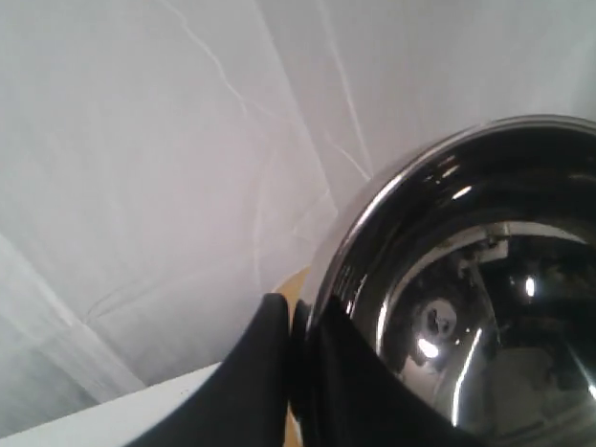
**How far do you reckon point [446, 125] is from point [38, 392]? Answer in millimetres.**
516 millimetres

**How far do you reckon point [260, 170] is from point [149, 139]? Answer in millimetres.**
100 millimetres

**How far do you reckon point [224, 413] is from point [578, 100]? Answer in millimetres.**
476 millimetres

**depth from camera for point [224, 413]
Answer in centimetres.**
7.0 centimetres

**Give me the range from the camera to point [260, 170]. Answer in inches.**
16.9 inches

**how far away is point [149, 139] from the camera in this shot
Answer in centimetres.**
39.5 centimetres

